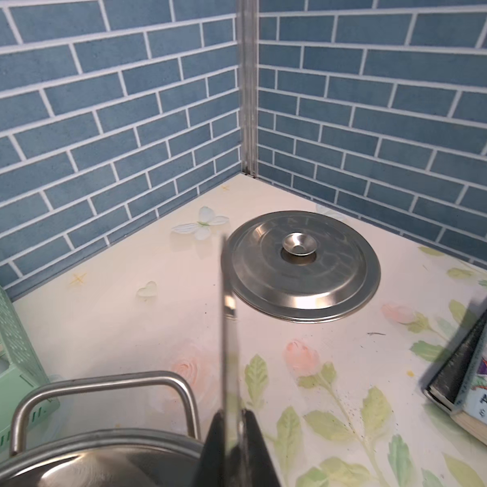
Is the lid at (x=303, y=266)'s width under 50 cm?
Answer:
Yes.
